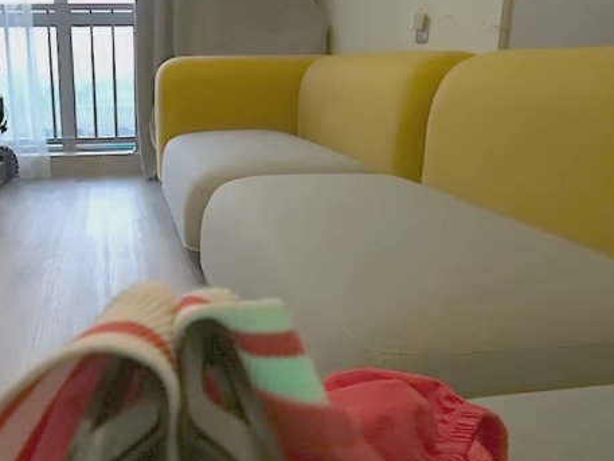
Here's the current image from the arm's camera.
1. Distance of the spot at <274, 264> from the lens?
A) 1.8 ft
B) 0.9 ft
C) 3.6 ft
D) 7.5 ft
C
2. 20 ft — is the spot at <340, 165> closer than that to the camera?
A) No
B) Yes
B
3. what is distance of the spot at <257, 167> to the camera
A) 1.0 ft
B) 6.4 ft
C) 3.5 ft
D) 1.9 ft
B
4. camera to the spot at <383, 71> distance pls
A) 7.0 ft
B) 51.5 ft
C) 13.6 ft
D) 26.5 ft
A
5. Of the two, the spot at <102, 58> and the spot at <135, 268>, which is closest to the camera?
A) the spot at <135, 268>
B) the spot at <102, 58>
A
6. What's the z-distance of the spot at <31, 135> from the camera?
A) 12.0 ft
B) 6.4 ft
A
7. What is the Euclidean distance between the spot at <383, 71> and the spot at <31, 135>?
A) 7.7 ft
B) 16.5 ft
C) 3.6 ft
A
